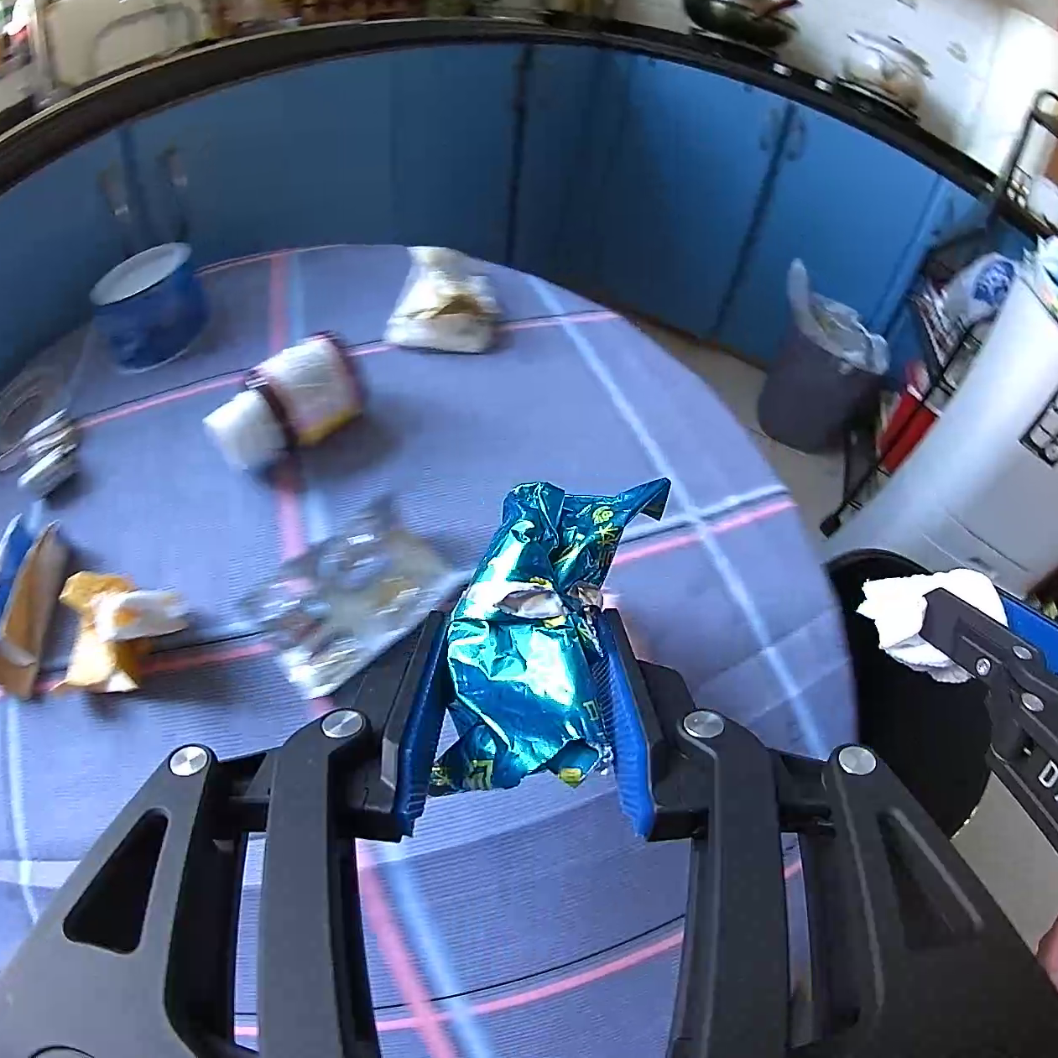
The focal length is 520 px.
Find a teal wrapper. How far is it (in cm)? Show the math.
Location: (522, 650)
Edge pixels: (453, 613), (597, 648)
Span in the image = sqrt((597 - 453)^2 + (648 - 613)^2) = 148 px
Real span: about 3.0 cm
Depth = focal length * real span / span in the image = 520 * 3.0 / 148 = 10.5 cm
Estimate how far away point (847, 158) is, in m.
0.770
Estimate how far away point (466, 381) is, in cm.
26.7
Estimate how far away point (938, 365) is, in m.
0.649
